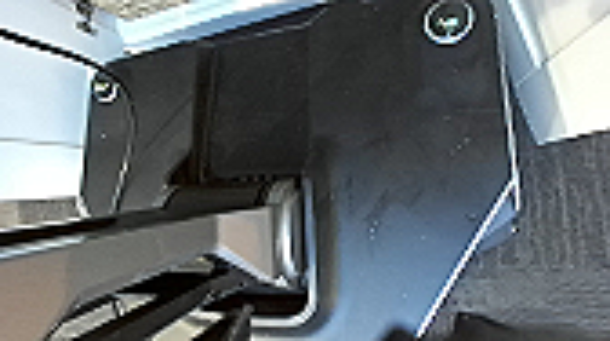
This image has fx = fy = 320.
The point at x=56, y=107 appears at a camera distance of 60.9 centimeters.
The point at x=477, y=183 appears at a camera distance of 35.3 centimeters.
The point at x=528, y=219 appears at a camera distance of 57.1 centimeters.
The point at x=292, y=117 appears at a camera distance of 46.8 centimeters.
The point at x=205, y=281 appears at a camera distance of 25.8 centimeters.
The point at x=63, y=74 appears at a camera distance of 62.6 centimeters.
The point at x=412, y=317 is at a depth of 35.6 centimeters.
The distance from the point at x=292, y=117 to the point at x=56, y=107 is 48.1 centimeters.
